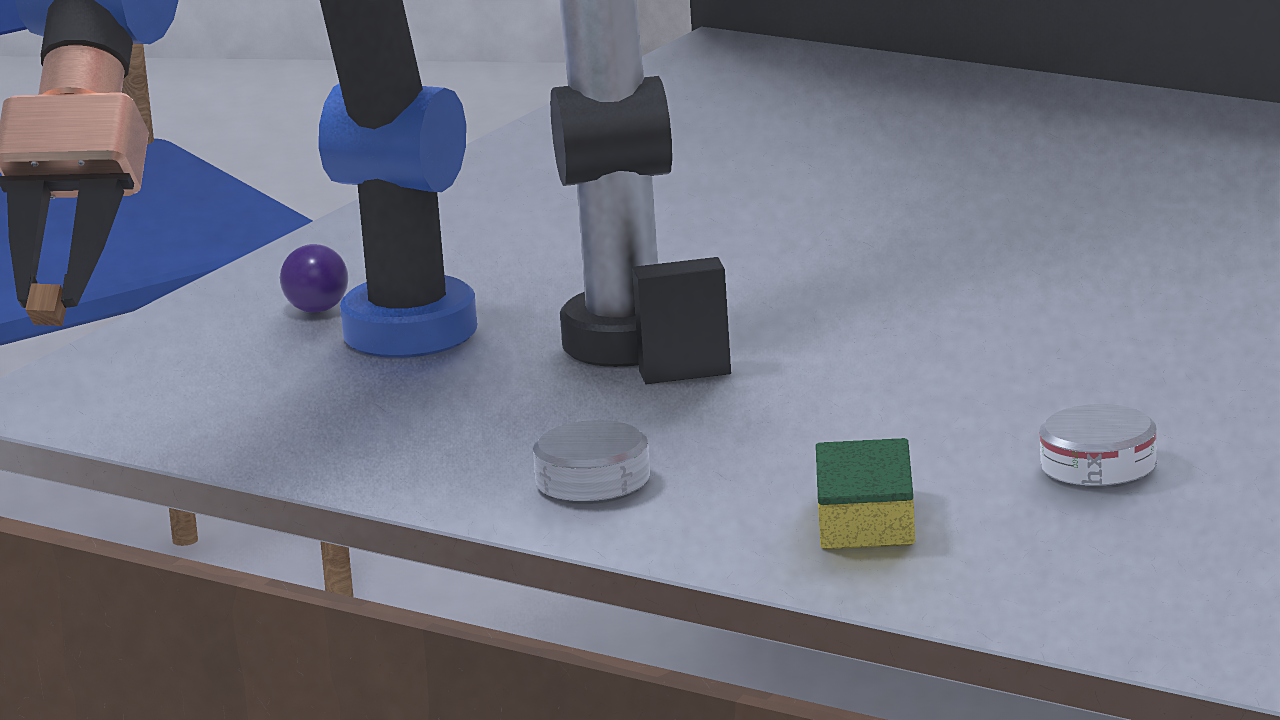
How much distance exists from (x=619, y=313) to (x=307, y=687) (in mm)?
699

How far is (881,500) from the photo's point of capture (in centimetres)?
307.3

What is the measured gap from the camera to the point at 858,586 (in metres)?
3.027

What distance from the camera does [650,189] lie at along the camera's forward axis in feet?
11.275

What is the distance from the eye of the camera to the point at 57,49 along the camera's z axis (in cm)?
310.3

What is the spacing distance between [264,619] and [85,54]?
1.610ft

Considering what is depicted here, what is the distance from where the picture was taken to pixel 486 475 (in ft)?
10.689

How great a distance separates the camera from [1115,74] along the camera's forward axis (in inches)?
159.36

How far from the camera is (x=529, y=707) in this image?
8.939 ft

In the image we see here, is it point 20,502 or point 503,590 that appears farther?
point 20,502

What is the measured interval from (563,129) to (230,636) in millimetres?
673

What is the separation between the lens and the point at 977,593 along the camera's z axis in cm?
300.3

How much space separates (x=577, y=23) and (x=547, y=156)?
0.568 meters

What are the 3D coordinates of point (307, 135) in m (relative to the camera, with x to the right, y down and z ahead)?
(-0.464, -0.313, 6.080)

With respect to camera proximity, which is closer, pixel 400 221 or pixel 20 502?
pixel 400 221

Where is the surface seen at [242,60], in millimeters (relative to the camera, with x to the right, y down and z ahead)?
(-587, -442, 6436)

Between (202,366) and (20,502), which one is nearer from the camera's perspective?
(202,366)
